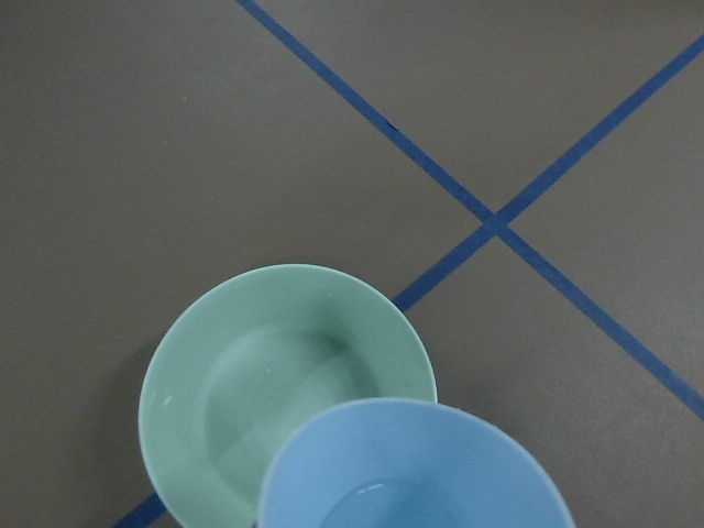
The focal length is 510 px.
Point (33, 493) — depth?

223 millimetres

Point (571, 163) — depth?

326 millimetres

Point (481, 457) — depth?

169 millimetres

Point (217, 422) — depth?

235 millimetres

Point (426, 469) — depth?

178 millimetres

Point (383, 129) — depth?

331 millimetres

